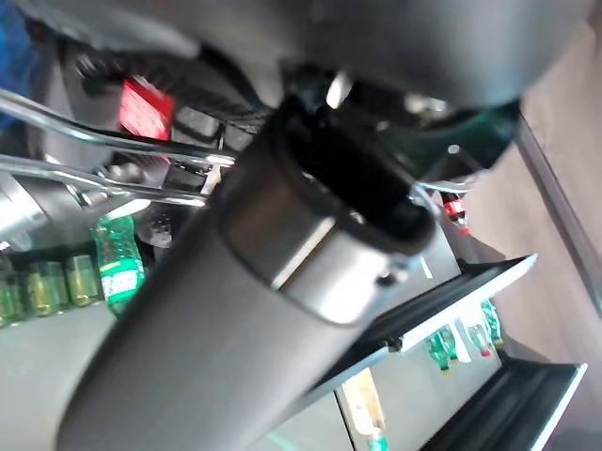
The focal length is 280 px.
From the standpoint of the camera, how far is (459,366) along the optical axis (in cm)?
105.6

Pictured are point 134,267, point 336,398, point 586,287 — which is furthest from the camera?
point 586,287

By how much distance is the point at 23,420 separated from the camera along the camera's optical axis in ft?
1.679

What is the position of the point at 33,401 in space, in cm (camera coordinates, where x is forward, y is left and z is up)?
(52.5, 50.5, -30.2)

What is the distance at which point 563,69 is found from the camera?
1.010m

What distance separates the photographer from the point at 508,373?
1119mm

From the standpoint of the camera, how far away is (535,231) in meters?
1.206

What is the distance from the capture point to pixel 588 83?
96.6cm

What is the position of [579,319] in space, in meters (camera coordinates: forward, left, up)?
(1.139, -1.130, -0.319)

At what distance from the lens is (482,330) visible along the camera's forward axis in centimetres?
91.8

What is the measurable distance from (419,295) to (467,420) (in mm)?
430

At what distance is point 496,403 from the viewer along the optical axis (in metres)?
0.985

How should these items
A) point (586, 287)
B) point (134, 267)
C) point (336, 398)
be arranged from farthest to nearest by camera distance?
point (586, 287)
point (336, 398)
point (134, 267)

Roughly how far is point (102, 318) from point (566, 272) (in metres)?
1.598

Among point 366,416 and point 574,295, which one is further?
point 574,295

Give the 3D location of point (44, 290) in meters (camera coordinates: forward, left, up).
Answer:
(0.541, 0.492, -0.094)

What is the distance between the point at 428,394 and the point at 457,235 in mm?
812

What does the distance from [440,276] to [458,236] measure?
1.210 feet

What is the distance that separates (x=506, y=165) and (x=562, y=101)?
0.287 metres

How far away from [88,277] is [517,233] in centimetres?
155.3

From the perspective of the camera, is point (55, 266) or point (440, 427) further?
point (440, 427)

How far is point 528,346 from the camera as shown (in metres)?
1.304
